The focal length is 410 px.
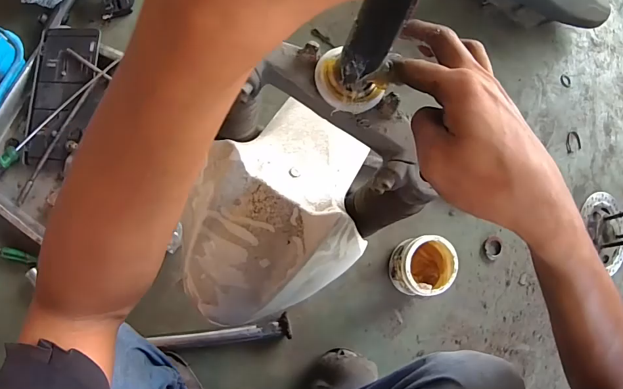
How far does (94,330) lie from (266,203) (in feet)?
0.724

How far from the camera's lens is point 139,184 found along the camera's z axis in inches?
6.06

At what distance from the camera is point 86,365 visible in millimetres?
208

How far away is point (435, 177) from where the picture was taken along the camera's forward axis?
0.750 ft

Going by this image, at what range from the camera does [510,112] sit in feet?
0.700

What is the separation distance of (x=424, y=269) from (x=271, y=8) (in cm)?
69.6

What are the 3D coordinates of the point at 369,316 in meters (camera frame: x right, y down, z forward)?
(0.108, 0.227, 0.726)

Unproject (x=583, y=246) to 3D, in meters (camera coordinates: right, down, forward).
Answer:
(0.169, 0.037, 0.209)

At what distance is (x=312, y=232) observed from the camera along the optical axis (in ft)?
1.323

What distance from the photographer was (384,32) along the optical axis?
23.2cm

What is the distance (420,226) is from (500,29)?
1.814 ft

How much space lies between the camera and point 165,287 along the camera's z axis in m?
0.653

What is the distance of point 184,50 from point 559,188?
0.691 feet

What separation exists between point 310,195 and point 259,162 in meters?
0.062

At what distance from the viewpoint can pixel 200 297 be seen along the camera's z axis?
0.499 metres

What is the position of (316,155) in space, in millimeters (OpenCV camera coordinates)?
(5, -43, 447)

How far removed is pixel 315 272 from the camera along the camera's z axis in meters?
0.449

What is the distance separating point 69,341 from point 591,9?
47.08 inches
